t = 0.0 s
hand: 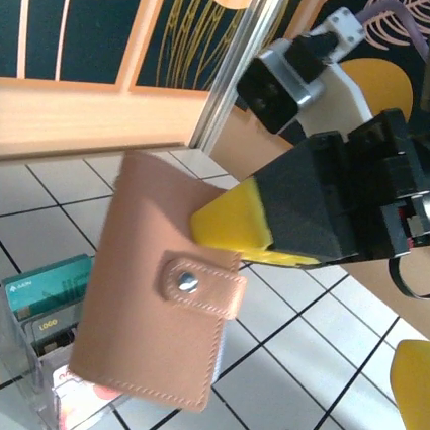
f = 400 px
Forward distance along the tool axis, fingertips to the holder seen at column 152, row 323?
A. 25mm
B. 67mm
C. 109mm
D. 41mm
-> B
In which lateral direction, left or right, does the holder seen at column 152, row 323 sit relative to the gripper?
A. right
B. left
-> B
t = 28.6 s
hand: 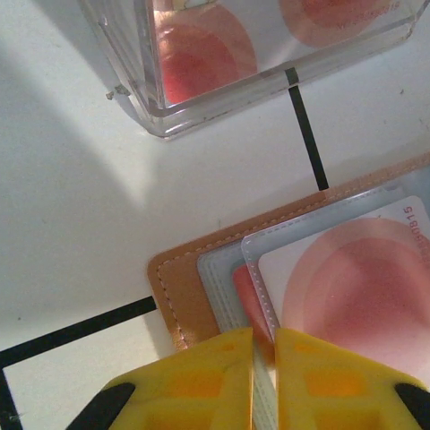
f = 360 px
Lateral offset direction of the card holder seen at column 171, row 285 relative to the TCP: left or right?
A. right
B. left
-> B
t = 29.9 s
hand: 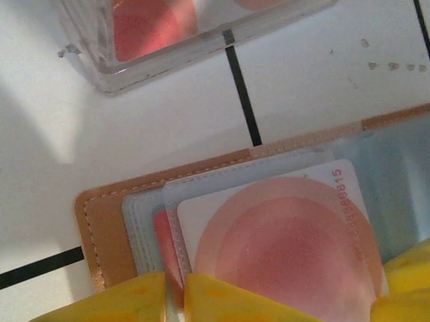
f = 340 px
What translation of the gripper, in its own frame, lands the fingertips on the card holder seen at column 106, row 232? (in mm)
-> Left 20mm / up 12mm / forward 10mm.
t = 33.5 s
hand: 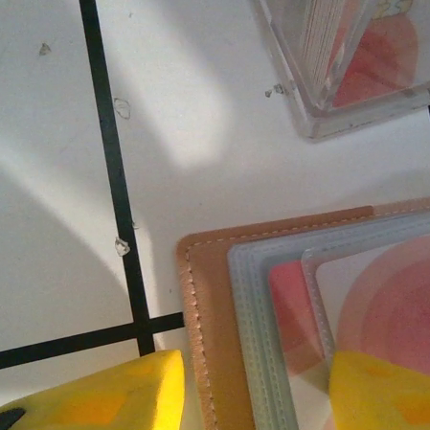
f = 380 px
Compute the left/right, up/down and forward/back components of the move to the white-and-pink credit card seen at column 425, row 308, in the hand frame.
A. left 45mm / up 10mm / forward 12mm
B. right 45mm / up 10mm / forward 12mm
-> B
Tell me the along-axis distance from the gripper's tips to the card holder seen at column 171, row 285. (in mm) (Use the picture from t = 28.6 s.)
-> 8mm.
